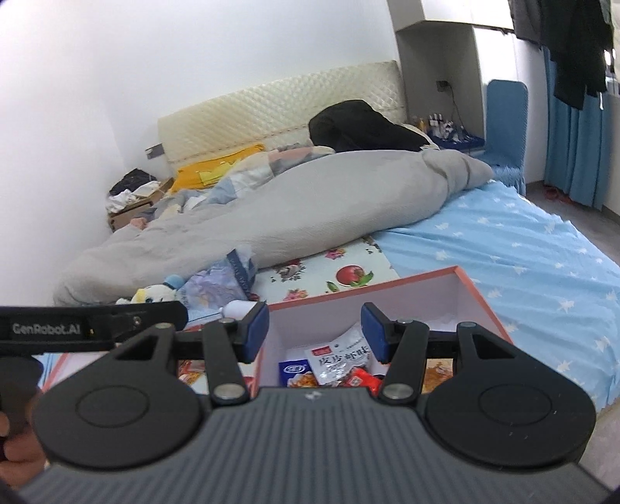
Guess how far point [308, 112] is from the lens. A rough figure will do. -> 1.9 meters.
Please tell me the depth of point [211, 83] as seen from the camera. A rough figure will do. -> 1.8 meters.
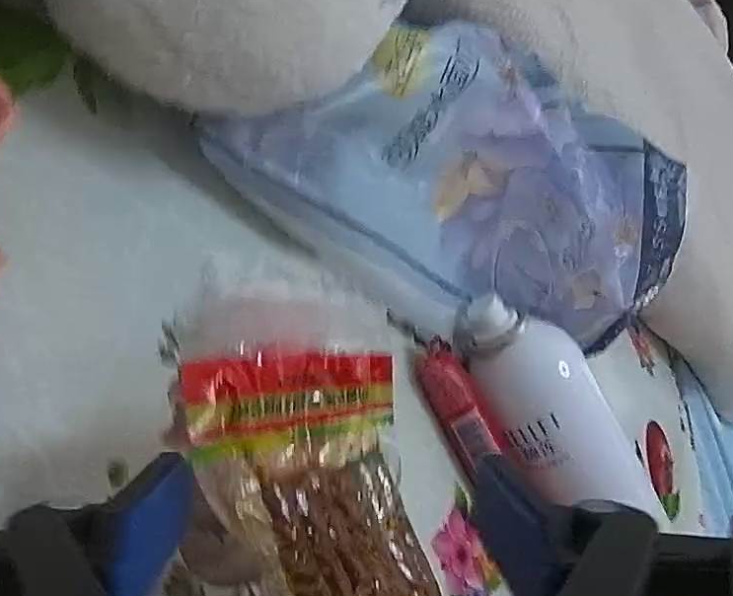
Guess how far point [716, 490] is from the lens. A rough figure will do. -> 0.7 meters.
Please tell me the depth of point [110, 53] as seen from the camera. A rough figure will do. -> 0.2 meters.
